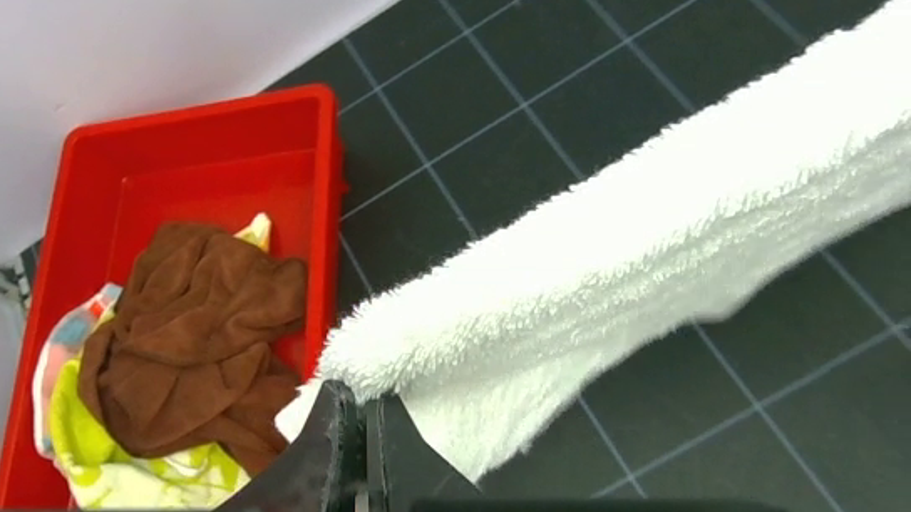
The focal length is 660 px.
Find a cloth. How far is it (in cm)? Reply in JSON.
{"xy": [761, 164], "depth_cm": 13.2}
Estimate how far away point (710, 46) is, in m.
0.572
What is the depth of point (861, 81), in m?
0.129
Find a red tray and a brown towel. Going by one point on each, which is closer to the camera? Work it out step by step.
Red tray: at (228, 161), depth ≈ 68.1 cm
Brown towel: at (183, 373), depth ≈ 54.1 cm
Depths: 54.1 < 68.1
Closer: brown towel
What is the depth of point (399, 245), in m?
0.601
